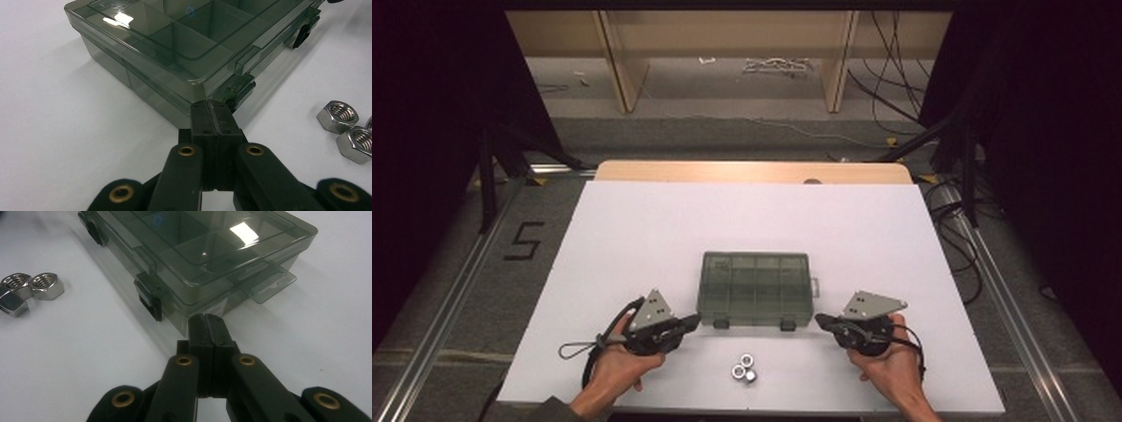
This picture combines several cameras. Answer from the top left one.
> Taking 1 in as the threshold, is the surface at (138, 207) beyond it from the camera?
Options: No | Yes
Yes
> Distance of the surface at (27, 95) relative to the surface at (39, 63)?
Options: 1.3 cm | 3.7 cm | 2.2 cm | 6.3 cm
3.7 cm
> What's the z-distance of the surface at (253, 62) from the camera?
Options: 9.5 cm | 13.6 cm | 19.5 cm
13.6 cm
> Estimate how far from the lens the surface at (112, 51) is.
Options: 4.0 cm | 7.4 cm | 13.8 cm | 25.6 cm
13.8 cm
